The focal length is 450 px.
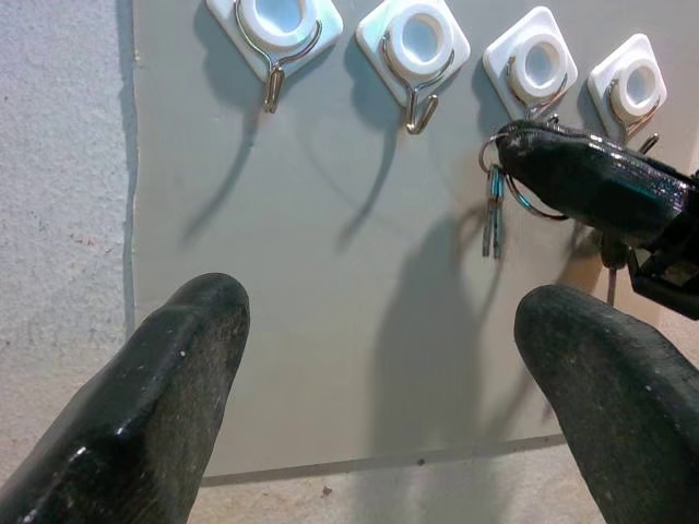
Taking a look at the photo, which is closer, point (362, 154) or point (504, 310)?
point (362, 154)

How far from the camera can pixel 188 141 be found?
0.18 metres

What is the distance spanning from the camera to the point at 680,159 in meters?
0.26

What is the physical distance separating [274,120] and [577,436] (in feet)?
0.52

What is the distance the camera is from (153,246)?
0.596 feet

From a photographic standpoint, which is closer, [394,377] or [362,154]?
[362,154]

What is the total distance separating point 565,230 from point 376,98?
12.9 cm

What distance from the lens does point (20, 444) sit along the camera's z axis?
0.18m

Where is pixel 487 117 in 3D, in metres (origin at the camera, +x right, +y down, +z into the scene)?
(0.066, -0.071, 0.217)

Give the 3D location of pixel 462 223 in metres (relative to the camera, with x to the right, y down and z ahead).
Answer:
(0.055, -0.019, 0.224)

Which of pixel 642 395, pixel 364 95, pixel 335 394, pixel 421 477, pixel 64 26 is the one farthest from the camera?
pixel 421 477

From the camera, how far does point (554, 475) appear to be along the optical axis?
0.924 ft

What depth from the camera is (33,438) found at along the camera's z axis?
0.18 m

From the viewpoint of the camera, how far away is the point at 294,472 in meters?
0.22

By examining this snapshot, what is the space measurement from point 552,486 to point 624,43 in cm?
26.5

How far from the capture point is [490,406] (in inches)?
9.93

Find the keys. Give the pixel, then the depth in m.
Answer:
(494, 206), 0.228 m

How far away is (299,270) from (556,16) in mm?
177
